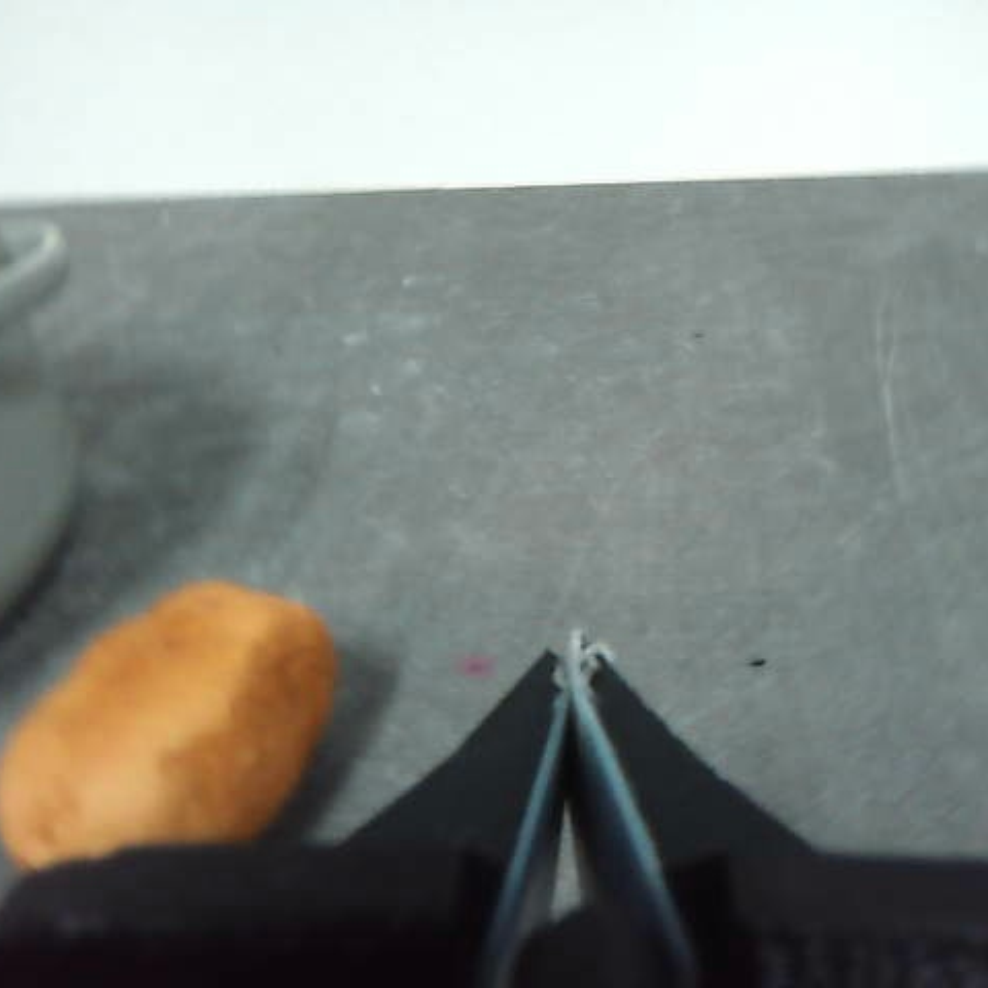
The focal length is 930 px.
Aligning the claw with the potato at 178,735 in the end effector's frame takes 9.3 centimeters left and 5.9 centimeters down.
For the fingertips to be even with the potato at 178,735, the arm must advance 6.6 centimeters.
